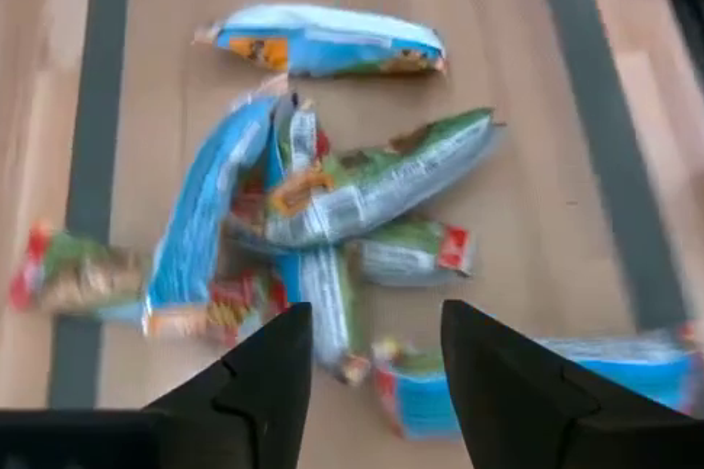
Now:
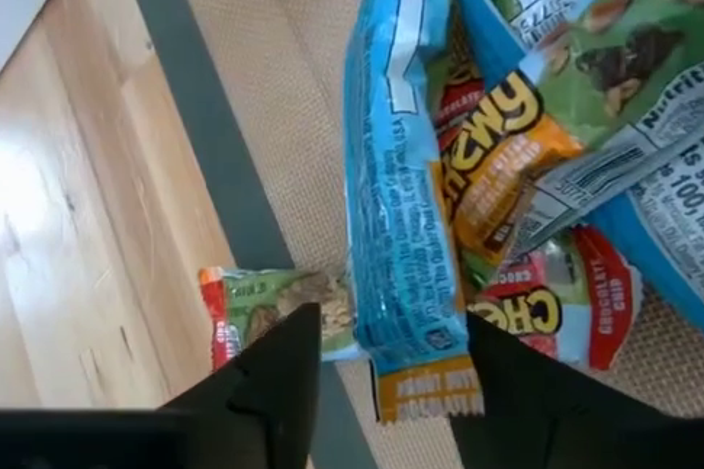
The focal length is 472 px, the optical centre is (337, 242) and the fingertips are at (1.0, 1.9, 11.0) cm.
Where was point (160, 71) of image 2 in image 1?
[77, 81]
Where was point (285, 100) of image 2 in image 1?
[156, 137]
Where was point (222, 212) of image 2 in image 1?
[72, 190]
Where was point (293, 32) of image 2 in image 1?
[182, 103]
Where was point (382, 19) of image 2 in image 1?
[228, 142]
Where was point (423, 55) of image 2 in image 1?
[239, 168]
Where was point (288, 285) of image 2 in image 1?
[97, 250]
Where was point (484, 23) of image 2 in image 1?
[273, 163]
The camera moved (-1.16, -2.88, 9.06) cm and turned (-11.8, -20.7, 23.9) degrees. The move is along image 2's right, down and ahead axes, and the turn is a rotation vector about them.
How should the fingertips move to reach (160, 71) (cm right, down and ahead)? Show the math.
Same point in image 1: (77, 81)
Lens distortion: small, but the point shifts too little to triangulate reliably
Depth by eye ≈ 20.3 cm
Right of the camera = (x - centre x) · depth / focal length = (160 - 337) · 20.3 / 472 = -7.6 cm
Down from the camera = (y - centre y) · depth / focal length = (71 - 242) · 20.3 / 472 = -7.4 cm
Offset = (right, down, depth) - fingertips = (-7.6, -7.4, 20.3) - (1.0, 1.9, 11.0) = (-8.6, -9.3, 9.3) cm
If I closed now, would that point be between the fingertips? no
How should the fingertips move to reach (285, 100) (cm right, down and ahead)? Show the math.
Same point in image 1: (156, 137)
Lens distortion: small
With the camera's turn undone = (156, 137) rotated by (11.8, 20.7, -23.9) degrees = (281, 92)
Disparity in y = 92 - 100 = -8 px, too small to triangulate
Depth by eye ≈ 17.3 cm
Right of the camera = (x - centre x) · depth / focal length = (285 - 337) · 17.3 / 472 = -1.9 cm
Down from the camera = (y - centre y) · depth / focal length = (100 - 242) · 17.3 / 472 = -5.2 cm
Offset = (right, down, depth) - fingertips = (-1.9, -5.2, 17.3) - (1.0, 1.9, 11.0) = (-2.9, -7.1, 6.3) cm
If I closed now, would that point be between the fingertips? no
